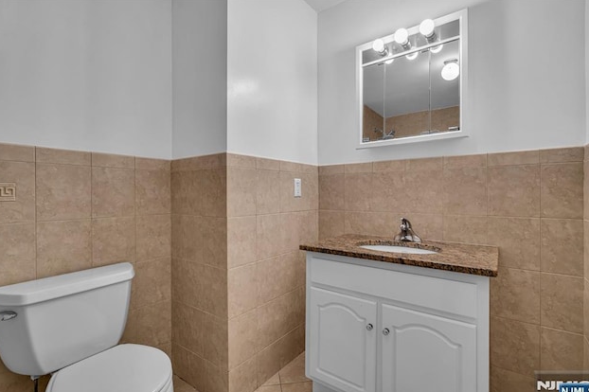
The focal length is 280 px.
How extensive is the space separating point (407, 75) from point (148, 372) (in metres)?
1.99

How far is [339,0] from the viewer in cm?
201

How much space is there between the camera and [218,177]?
150cm

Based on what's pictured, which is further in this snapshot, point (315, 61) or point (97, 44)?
point (315, 61)

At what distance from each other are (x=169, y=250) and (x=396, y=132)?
1.58 metres

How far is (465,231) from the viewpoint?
1567mm

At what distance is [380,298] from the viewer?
4.34ft

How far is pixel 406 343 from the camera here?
125 centimetres

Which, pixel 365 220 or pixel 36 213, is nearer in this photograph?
pixel 36 213

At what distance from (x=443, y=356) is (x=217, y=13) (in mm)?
1959

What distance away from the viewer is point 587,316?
4.06 ft

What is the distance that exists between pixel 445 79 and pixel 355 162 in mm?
694

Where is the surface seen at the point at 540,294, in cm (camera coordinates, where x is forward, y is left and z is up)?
(137, -118, -47)

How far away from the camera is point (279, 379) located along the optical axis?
1733 millimetres

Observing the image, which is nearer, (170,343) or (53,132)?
(53,132)

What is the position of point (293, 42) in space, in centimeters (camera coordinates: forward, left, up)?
(192, 1, 103)

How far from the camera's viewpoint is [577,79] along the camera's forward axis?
4.27ft

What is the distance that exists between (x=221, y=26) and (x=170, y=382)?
1.68 m

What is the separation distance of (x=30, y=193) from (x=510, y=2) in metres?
2.46

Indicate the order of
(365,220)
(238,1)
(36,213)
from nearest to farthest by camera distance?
1. (36,213)
2. (238,1)
3. (365,220)

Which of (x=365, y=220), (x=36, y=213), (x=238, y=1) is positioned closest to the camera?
(x=36, y=213)

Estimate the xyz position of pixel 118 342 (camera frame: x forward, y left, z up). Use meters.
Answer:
(1.42, 0.88, -0.74)

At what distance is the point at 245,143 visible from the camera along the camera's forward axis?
5.20ft
